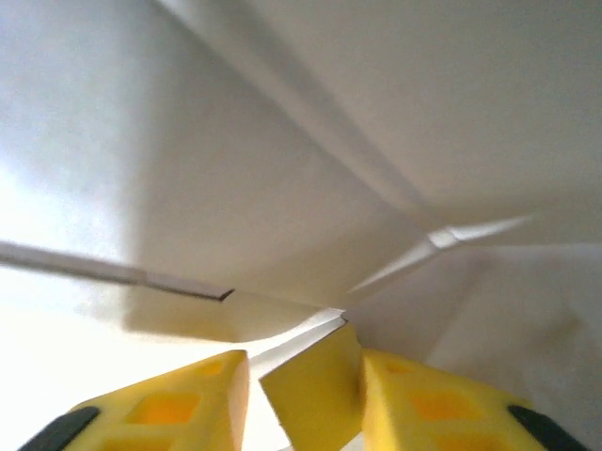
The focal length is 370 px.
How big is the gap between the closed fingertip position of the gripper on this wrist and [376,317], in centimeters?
2.6

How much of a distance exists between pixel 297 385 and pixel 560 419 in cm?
5.8

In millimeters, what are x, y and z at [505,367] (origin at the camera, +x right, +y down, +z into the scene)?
(48, 32, 86)

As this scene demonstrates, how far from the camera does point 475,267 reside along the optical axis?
92 millimetres

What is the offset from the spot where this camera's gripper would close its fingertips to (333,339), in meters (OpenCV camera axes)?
(0.008, -0.005, 0.007)

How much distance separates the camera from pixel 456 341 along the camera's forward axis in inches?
3.64

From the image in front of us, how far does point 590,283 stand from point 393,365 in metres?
0.05

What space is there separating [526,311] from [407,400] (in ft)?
0.13

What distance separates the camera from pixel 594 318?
78 mm

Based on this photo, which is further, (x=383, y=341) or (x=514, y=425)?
(x=383, y=341)

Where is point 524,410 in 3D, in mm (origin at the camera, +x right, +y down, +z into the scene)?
(38, 31, 63)

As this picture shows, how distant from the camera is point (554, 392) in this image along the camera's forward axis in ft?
0.26

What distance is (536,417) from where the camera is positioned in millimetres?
61

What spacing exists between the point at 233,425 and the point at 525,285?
75 millimetres

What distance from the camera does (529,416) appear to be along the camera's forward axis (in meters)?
0.06

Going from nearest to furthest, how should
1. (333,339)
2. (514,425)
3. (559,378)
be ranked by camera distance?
(514,425), (559,378), (333,339)

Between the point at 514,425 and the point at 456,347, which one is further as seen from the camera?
the point at 456,347

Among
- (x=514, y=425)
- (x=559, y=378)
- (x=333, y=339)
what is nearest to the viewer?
(x=514, y=425)

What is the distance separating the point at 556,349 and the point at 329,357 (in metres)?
0.05

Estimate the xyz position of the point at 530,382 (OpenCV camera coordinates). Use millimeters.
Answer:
(52, 35, 83)

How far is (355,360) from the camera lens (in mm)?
101

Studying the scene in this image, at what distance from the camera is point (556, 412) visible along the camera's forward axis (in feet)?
0.26

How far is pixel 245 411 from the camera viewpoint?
0.10 meters

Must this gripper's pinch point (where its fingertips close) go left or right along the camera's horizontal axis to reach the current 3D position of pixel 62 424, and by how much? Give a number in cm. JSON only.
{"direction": "left", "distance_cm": 3.9}
